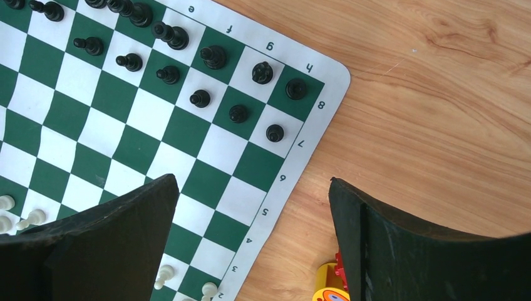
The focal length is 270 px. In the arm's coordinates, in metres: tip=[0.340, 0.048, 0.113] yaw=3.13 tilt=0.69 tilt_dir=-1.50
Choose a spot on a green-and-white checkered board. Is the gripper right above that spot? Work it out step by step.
Green-and-white checkered board: at (104, 128)
Where the gripper would land: (264, 148)
Gap right in the picture ≈ -0.152 m
Gap up in the picture ≈ 0.017 m
Picture right, in the arm's axes = (cos(yaw), sin(yaw)) = (cos(3.13), sin(3.13)) = (-1.000, 0.012)
Picture up, in the arm's axes = (-sin(yaw), cos(yaw)) = (-0.012, -1.000)
Move = gap right * picture right + gap up * picture up = -0.152 * (-1.000, 0.012) + 0.017 * (-0.012, -1.000) = (0.152, -0.019) m
Target = tip + move = (0.340, 0.048) + (0.152, -0.019) = (0.492, 0.029) m
Length of the move = sqrt(0.152^2 + (-0.019)^2) = 0.153 m
Lined up (within 0.02 m)? 0.153 >= 0.02, so no
